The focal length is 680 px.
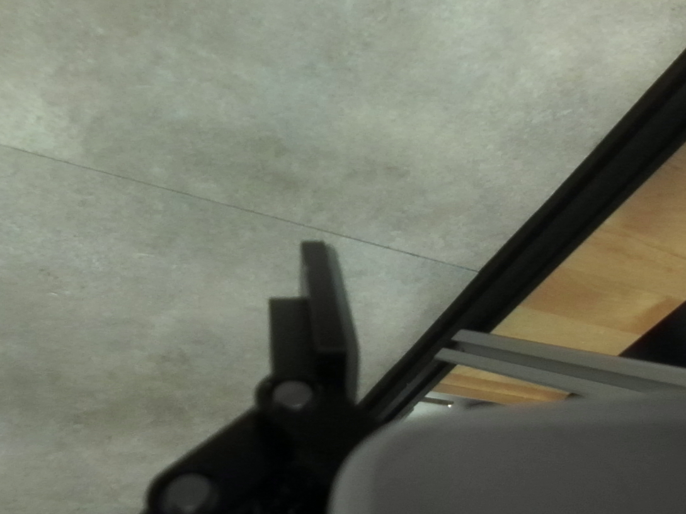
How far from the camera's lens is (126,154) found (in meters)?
0.29

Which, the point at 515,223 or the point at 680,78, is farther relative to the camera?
the point at 515,223

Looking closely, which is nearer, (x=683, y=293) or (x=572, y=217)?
(x=572, y=217)

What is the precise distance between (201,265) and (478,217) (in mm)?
145

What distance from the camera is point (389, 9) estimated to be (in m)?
0.27

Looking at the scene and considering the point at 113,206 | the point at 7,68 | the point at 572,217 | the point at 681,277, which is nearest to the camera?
the point at 7,68

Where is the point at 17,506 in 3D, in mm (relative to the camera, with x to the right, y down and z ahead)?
(-242, 186, 485)

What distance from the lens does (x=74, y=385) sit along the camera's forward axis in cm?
39.7

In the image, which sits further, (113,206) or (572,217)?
(572,217)

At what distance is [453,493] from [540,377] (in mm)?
282

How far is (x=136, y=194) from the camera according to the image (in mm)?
305

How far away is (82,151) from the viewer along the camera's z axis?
284 mm

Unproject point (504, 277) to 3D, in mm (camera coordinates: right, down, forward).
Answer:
(87, 11, 379)

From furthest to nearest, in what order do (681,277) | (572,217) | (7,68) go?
(681,277) > (572,217) > (7,68)

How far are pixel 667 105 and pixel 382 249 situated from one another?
0.477 feet

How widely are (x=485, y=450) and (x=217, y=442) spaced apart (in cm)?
4.5

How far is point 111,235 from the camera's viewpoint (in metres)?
0.32

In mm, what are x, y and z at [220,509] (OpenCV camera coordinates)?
(-17, 36, 95)

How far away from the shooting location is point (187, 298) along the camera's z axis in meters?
0.36

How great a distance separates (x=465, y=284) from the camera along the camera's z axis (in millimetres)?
396

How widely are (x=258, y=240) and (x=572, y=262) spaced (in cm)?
18.6

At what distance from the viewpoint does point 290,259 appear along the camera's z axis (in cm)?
35.5

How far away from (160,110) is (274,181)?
64 mm
